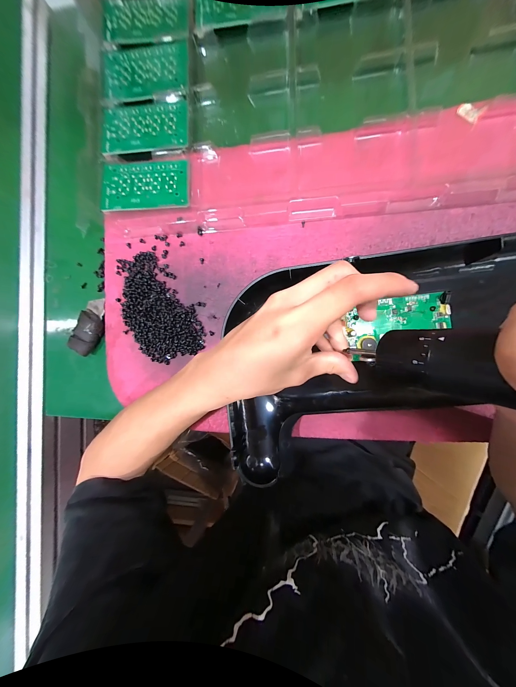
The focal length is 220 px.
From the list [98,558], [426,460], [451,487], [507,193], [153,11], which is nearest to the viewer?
[98,558]

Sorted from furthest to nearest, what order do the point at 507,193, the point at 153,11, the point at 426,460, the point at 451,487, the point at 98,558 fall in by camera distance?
1. the point at 426,460
2. the point at 451,487
3. the point at 153,11
4. the point at 507,193
5. the point at 98,558

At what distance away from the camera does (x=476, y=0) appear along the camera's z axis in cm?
22.5

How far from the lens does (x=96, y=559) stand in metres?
0.189

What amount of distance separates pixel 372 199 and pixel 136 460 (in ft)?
1.185

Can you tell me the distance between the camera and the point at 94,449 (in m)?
0.245

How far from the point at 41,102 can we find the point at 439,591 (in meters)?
0.753

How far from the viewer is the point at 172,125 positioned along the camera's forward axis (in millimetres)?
258

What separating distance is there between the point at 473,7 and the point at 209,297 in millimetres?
403

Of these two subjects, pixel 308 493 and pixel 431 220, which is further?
pixel 308 493

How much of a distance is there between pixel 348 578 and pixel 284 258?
326 millimetres

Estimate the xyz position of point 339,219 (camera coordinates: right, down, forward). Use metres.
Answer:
(0.088, -0.135, 0.239)

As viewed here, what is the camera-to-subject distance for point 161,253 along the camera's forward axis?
266 mm

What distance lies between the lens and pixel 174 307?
0.854ft

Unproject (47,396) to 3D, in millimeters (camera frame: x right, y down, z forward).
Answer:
(-287, 73, 300)

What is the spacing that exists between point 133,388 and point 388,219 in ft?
1.144

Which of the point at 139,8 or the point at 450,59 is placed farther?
the point at 139,8

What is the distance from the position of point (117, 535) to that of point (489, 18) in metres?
0.625

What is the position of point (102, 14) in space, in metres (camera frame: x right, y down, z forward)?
(-0.190, -0.403, 0.269)

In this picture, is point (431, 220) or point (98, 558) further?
point (431, 220)

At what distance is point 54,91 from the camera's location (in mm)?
300

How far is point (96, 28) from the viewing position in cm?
27.0

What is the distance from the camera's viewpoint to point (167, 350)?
261mm
